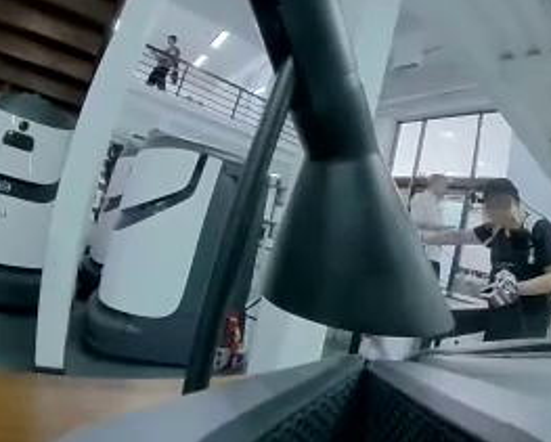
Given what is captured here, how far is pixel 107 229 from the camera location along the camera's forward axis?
206.5 cm

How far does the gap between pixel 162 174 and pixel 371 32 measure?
1.151m

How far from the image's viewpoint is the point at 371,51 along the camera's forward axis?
1.285m

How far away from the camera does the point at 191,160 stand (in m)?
1.457

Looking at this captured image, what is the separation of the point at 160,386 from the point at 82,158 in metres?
0.864

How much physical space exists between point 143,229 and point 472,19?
255.7cm

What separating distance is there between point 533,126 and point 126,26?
3.810 m

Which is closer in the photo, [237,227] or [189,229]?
[237,227]

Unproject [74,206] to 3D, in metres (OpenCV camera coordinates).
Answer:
(-0.726, -0.047, 1.108)

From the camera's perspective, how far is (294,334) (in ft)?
4.032

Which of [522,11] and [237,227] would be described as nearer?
[237,227]

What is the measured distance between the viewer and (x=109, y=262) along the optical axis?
4.800 feet

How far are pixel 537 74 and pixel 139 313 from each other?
10.378 feet

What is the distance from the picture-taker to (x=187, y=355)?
1.454 meters

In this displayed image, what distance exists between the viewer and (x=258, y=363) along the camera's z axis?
1.317m

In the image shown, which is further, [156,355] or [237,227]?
[156,355]

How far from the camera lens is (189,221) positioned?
1.459 m

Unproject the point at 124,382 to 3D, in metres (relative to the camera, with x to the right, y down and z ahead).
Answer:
(-0.296, 0.301, 0.570)

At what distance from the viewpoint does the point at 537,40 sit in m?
1.673

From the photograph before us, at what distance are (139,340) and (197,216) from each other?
607mm

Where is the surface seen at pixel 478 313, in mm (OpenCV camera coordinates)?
(1076, 524, 1447)
